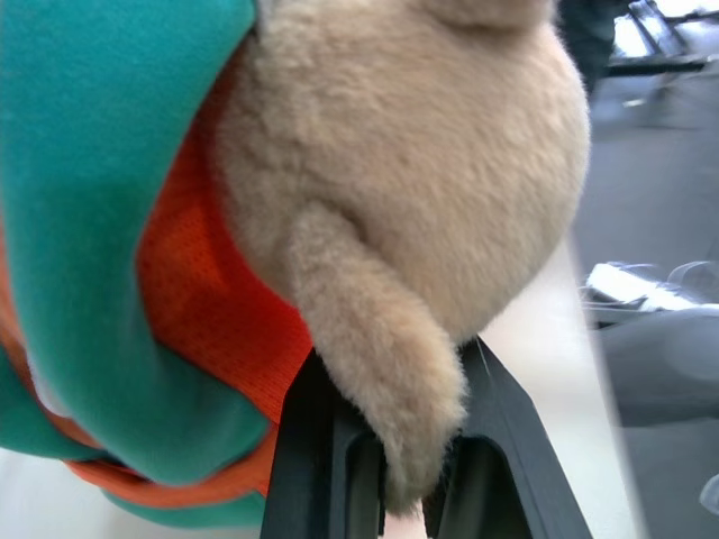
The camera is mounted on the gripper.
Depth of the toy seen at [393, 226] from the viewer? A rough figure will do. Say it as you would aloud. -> Six centimetres.
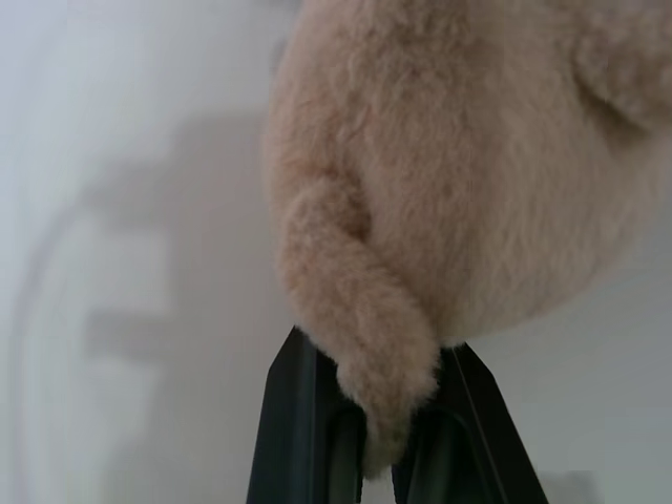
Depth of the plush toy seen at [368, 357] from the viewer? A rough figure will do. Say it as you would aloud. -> Six centimetres.
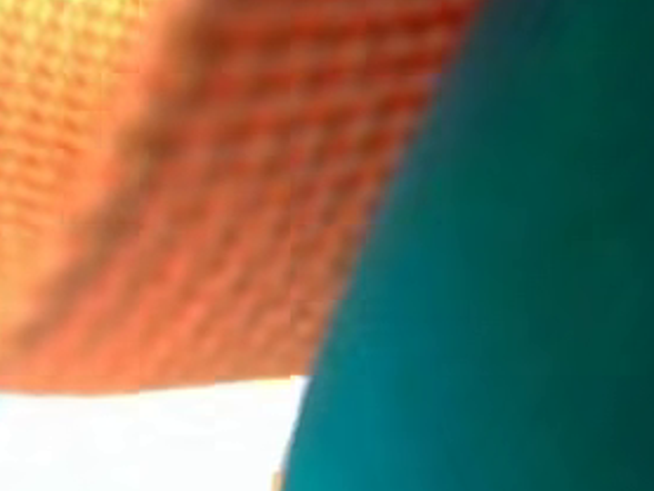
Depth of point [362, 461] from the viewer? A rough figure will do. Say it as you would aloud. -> Seven centimetres.
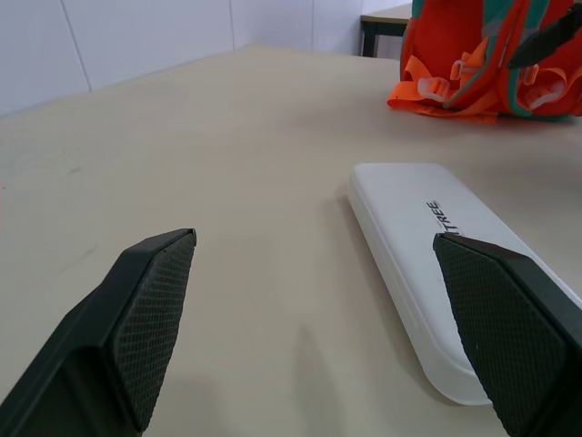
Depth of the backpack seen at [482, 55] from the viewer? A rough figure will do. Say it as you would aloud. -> Thirty-nine centimetres.
